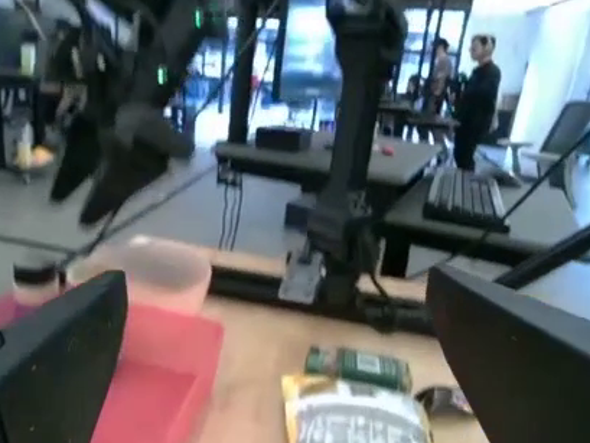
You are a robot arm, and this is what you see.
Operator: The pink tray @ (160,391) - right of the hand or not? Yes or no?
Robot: No
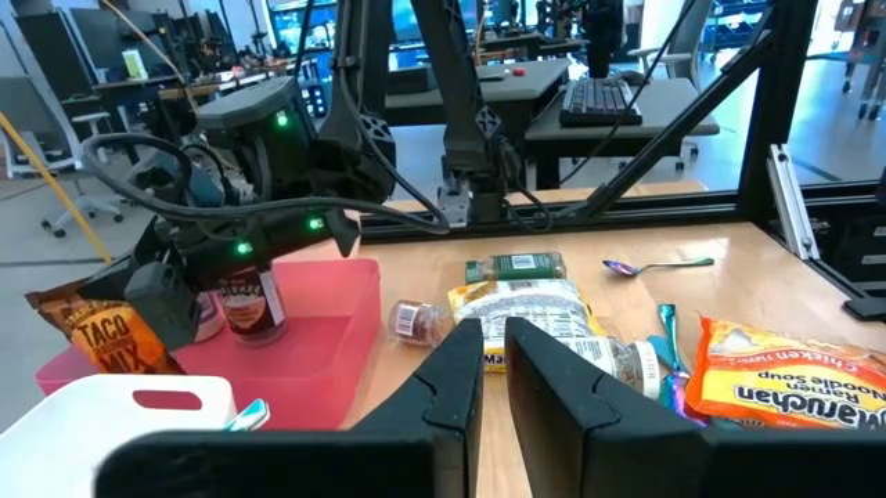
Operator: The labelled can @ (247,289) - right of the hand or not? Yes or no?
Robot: No
